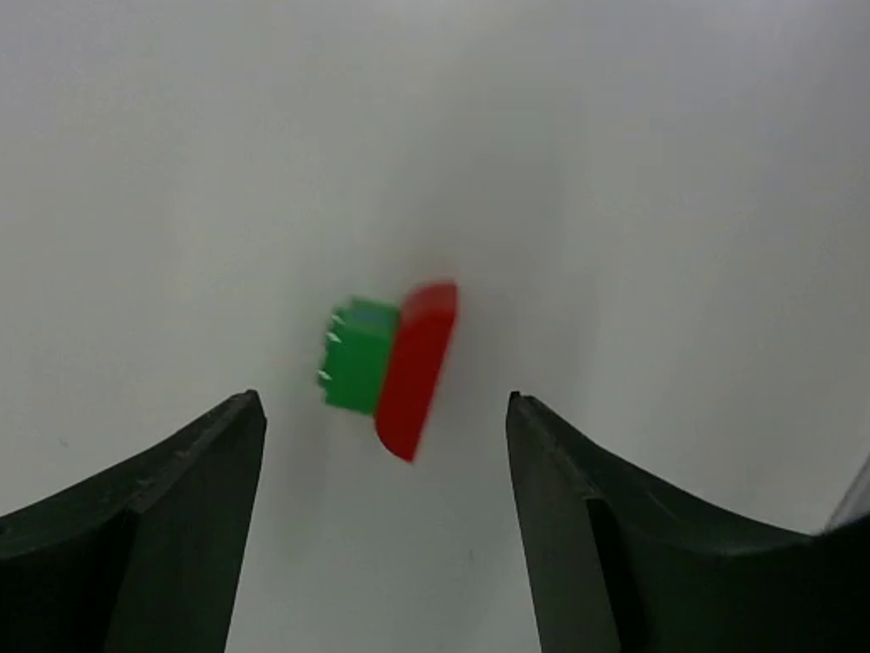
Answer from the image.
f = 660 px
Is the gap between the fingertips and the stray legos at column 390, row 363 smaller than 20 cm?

yes

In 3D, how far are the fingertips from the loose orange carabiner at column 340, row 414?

This image doesn't seem to have a loose orange carabiner in it.

